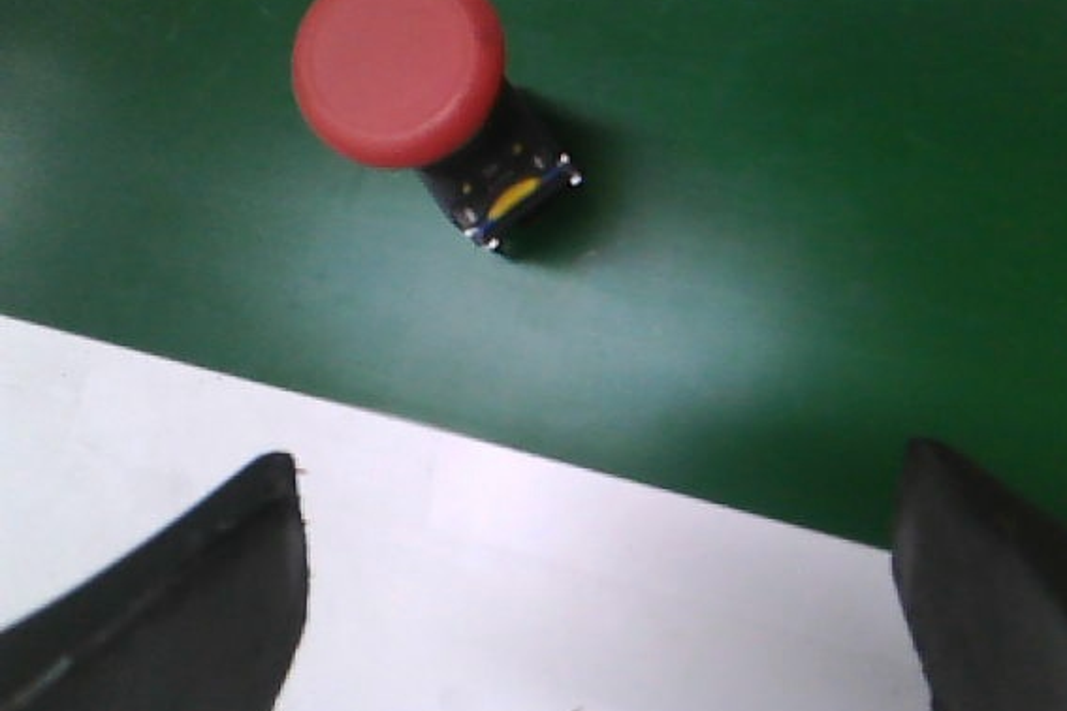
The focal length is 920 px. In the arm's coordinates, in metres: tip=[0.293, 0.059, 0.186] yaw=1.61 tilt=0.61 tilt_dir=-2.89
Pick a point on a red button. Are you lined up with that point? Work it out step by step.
Red button: pixel (399, 63)
Where the gripper would land, going straight down: (683, 504)
Gap right in the image ~ -0.039 m
Gap up in the image ~ 0.076 m
Image right, in the arm's axes = (cos(yaw), sin(yaw)) = (cos(1.61), sin(1.61)) = (-0.039, 0.999)
Image up, in the arm's axes = (-sin(yaw), cos(yaw)) = (-0.999, -0.039)
Move = gap right * image right + gap up * image up = -0.039 * (-0.039, 0.999) + 0.076 * (-0.999, -0.039) = (-0.074, -0.042) m
Target = tip + move = (0.293, 0.059) + (-0.074, -0.042) = (0.219, 0.017) m
Length of the move = sqrt((-0.074)**2 + (-0.042)**2) = 0.085 m
Lined up (within 0.02 m)? 0.085 >= 0.02, so no
